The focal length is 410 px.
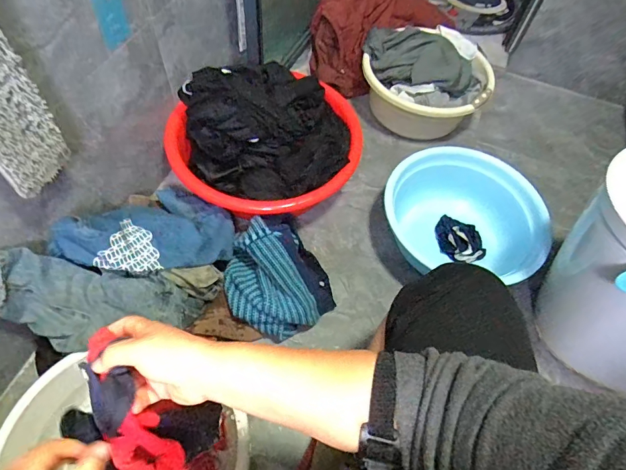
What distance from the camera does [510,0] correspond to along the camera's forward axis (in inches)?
68.48

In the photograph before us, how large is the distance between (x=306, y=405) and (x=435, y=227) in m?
0.812

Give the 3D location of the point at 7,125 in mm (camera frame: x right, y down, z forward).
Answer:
(-423, -151, 563)

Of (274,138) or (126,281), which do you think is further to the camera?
(274,138)

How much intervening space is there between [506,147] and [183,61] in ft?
3.308

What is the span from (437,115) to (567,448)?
1.058 m

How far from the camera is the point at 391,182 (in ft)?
3.244

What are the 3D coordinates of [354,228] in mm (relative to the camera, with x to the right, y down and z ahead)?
(108, -16, 1061)

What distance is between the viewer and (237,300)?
840mm

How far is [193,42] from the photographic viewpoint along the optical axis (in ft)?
3.385

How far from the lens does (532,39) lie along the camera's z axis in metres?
1.388

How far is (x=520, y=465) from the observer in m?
0.247

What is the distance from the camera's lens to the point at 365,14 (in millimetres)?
1257

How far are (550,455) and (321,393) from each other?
17.1 cm

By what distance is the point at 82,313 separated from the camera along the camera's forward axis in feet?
2.397

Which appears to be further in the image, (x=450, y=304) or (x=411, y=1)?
(x=411, y=1)

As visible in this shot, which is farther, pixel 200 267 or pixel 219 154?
pixel 219 154

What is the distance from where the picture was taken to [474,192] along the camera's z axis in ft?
3.399

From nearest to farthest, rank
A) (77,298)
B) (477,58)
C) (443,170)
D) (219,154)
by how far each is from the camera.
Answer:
(77,298) < (219,154) < (443,170) < (477,58)

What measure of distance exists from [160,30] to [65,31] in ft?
0.884

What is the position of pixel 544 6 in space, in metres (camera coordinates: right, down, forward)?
(0.748, -0.737, 1.316)

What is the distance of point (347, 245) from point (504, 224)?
39.6 cm

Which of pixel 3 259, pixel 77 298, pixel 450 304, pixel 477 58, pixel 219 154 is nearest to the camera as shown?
pixel 450 304
